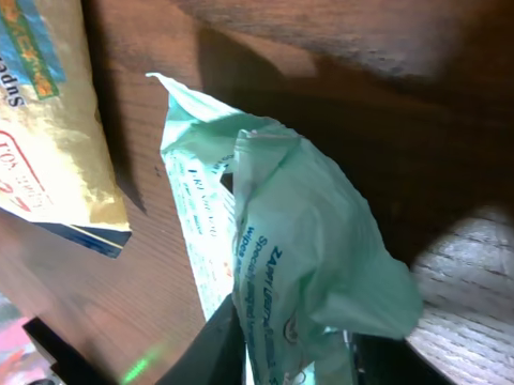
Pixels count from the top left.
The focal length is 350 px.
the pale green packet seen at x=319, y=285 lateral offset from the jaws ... 7 millimetres right
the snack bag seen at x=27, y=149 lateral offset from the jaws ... 79 millimetres left
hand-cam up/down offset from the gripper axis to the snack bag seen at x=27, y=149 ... 39 millimetres up
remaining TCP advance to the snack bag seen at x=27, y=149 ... 28 millimetres
